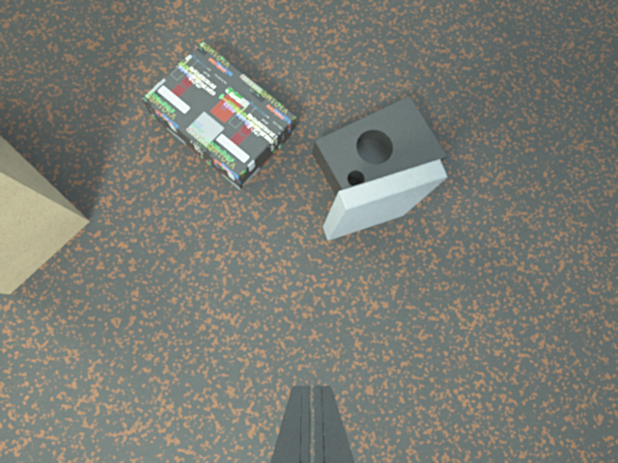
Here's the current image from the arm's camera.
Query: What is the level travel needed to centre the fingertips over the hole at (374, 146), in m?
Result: 0.170
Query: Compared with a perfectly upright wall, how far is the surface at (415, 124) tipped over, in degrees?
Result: 90
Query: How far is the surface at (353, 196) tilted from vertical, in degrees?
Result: 90
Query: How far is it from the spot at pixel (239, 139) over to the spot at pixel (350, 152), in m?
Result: 0.087
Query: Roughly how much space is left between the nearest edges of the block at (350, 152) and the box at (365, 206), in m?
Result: 0.004
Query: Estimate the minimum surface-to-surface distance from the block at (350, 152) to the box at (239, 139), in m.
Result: 0.024
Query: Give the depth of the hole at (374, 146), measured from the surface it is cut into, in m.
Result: 0.018
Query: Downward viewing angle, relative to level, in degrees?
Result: 77
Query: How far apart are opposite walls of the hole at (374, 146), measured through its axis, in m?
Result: 0.030
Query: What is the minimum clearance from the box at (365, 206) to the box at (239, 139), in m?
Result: 0.072
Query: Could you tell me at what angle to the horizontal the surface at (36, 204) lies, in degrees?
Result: 90
